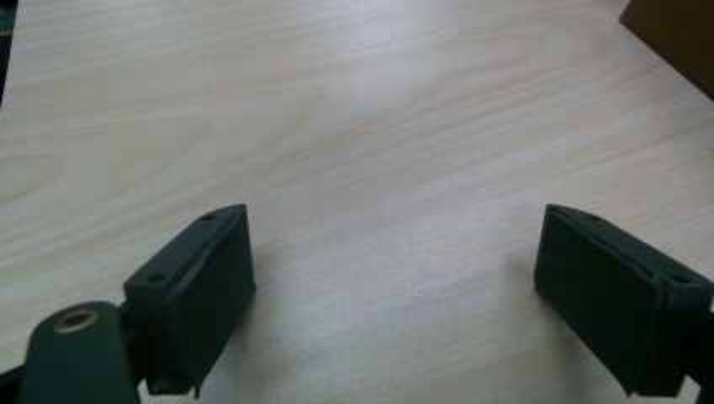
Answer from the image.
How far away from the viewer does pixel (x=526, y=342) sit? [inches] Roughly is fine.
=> That's 4in.
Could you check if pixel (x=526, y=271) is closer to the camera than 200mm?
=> Yes.
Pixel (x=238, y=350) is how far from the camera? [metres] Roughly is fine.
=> Pixel (x=238, y=350) sits about 0.10m away.
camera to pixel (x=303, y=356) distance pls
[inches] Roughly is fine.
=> Roughly 4in from the viewpoint.
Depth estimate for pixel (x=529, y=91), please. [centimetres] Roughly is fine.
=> Depth: 14cm.
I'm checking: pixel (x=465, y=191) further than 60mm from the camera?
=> Yes.
